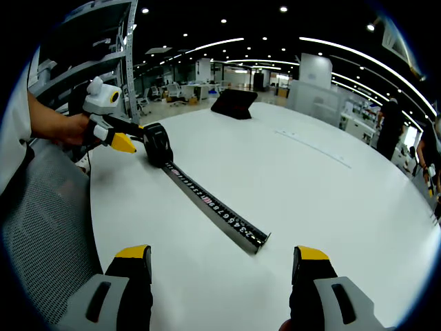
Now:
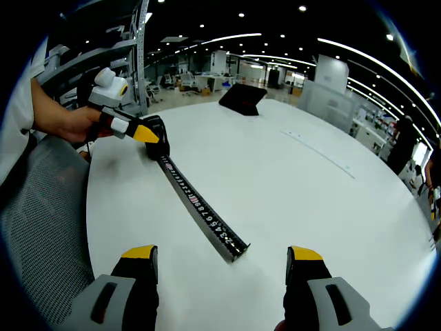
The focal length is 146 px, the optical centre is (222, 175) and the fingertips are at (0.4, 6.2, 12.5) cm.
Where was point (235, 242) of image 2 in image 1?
[255, 234]
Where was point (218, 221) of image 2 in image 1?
[235, 217]
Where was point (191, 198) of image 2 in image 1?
[204, 199]
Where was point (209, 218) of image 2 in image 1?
[226, 216]
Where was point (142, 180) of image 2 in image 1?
[147, 186]
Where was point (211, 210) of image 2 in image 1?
[226, 208]
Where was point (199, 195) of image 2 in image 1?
[211, 195]
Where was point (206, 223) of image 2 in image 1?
[224, 221]
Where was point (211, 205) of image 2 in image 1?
[224, 203]
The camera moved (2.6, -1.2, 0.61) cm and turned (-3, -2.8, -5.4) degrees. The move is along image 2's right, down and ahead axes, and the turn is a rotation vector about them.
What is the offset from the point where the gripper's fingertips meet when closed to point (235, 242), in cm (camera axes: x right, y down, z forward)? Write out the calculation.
Match in image 1: (255, 234)
Lens distortion: small
With the camera's turn undone = (255, 234) rotated by (3, 2.8, 5.4) degrees = (257, 229)
Parallax in x = 257 - 235 = 22 px
Pixels from centre = 257 - 222 = 35 px
Depth = (focal length · move right - pixels from centre · move ahead) / parallax = (146 · 2.6 - 35 · 0.61) / 22 = (379.6 - 21.35) / 22 = 358.25 / 22 = 16.3 cm
Right of the camera ≈ 1.6 cm
Down from the camera ≈ 8.1 cm
Offset = (right, down, depth) - fingertips = (1.6, 8.1, 16.3) - (0.4, 6.2, 12.5) = (1.2, 1.9, 3.8) cm
Between the fingers? no
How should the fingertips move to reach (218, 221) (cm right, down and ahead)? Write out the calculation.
Match in image 1: (235, 217)
Lens distortion: too large to triangulate
Depth by eye ≈ 17.8 cm
Right of the camera ≈ -0.5 cm
Down from the camera ≈ 5.9 cm
Offset = (right, down, depth) - fingertips = (-0.5, 5.9, 17.8) - (0.4, 6.2, 12.5) = (-0.9, -0.3, 5.3) cm
Between the fingers? no
